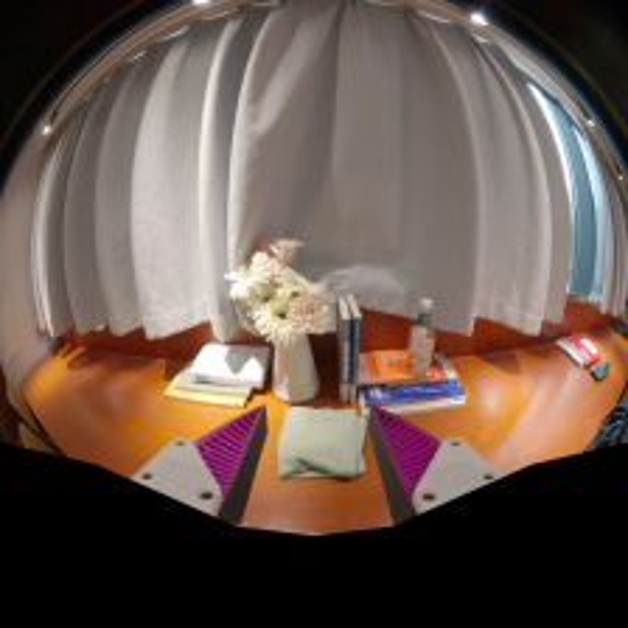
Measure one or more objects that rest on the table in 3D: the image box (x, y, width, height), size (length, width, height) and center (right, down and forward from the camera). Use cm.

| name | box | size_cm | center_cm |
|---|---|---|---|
| folded green cloth | [278, 407, 89, 70] | [19.0, 17.8, 3.5] | [1.5, 26.9, 47.6] |

